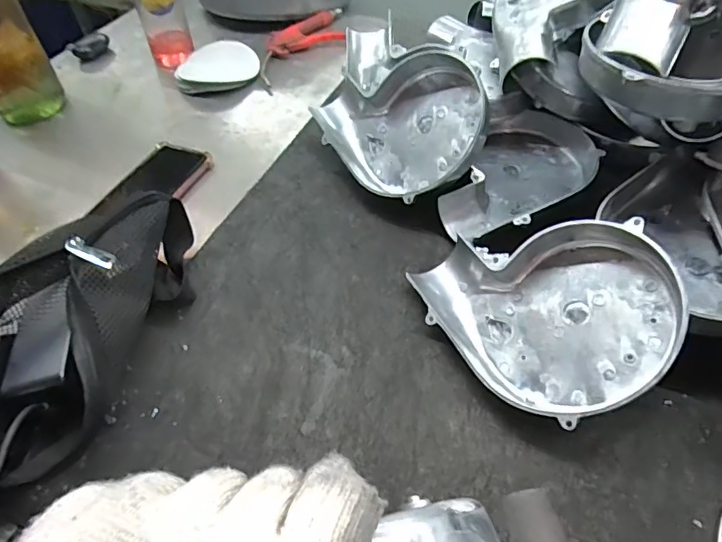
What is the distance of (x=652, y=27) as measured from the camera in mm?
369

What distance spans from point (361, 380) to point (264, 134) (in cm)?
36.8

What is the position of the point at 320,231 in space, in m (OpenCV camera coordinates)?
(-0.042, -0.041, 0.519)

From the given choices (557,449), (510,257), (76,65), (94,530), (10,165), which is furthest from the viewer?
(76,65)

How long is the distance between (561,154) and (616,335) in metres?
0.272

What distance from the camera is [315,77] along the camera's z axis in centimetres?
73.6

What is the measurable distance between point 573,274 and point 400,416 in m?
0.175

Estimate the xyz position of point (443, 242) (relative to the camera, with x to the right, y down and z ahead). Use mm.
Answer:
(82, -28, 502)

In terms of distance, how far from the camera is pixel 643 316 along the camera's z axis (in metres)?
0.360

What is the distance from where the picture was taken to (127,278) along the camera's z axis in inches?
16.44

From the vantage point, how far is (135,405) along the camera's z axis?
40.7 cm

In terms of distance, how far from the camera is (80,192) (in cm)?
62.4

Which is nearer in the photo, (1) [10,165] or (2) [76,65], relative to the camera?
(1) [10,165]

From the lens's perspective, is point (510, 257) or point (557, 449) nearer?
point (557, 449)

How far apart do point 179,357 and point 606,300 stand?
13.72 inches

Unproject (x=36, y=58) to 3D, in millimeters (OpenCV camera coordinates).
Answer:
(-425, -279, 663)

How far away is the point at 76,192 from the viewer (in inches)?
24.48

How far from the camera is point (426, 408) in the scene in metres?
0.391

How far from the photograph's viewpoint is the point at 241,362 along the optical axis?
0.426m

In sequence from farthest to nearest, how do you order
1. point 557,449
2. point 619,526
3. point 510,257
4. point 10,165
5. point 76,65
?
point 76,65
point 10,165
point 510,257
point 557,449
point 619,526

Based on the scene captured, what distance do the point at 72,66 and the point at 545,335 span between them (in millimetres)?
807

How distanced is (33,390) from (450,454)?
0.299 m

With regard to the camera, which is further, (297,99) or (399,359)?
(297,99)
